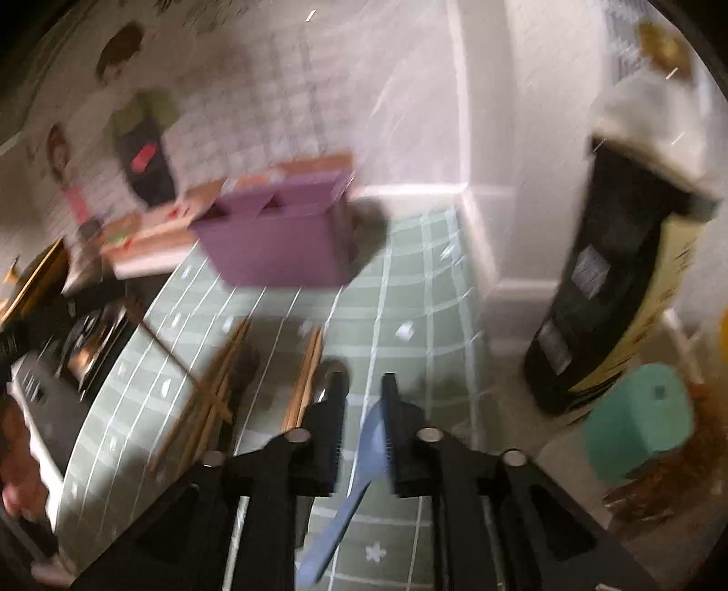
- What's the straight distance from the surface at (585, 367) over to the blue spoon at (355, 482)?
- 168mm
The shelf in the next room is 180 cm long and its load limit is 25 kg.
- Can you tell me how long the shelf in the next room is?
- The shelf in the next room is 180 cm long.
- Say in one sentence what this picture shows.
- It shows a robot gripper over a checked tablecloth with eating utensils and a purple container on it.
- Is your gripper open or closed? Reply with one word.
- Open
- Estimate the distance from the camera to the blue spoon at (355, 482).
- 165mm
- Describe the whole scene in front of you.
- A table with a pale grid-patterned cloth holds chopsticks, spoons and a divided container near the wall. Illustrated figures decorate the wall behind it, and a dark bottle-like container with a pale top stands to the right. Your black gripper reaches in from the bottom of the view.
